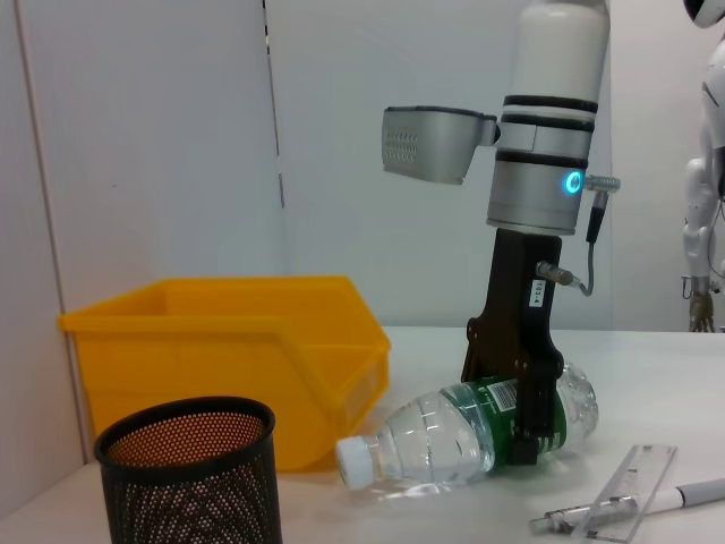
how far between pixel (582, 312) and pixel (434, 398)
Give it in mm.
415
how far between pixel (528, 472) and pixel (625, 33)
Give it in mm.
2040
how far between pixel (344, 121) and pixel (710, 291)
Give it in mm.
1735
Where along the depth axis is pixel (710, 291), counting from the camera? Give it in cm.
215.4
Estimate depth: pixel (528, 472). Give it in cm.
47.6
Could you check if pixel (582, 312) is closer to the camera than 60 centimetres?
no
